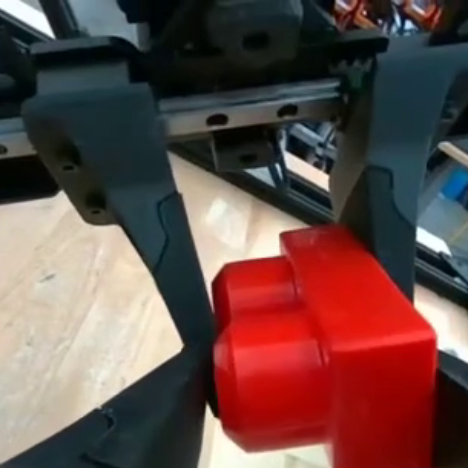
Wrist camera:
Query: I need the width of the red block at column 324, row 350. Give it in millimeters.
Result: Close to 40 millimeters.
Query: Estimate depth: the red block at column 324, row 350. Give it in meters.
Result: Roughly 0.089 meters.
